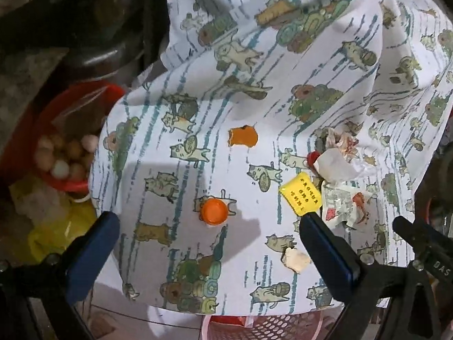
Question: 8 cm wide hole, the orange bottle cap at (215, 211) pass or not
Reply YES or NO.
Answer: YES

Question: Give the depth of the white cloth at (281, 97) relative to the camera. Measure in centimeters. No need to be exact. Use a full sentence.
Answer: The range from the camera to the white cloth at (281, 97) is 25 cm.

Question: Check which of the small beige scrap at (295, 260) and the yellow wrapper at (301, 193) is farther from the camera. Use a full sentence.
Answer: Depth comparison of the small beige scrap at (295, 260) and the yellow wrapper at (301, 193): the farther is the yellow wrapper.

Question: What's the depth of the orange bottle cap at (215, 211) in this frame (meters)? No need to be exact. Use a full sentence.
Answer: The orange bottle cap at (215, 211) has a depth from the camera of 0.24 m.

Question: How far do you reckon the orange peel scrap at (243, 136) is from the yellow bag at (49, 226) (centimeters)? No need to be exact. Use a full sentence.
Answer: In the real scene, the orange peel scrap at (243, 136) and the yellow bag at (49, 226) are separated by 35 cm, point to point.

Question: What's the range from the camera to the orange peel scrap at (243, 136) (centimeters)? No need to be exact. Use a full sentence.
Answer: The orange peel scrap at (243, 136) is at a depth of 29 cm.

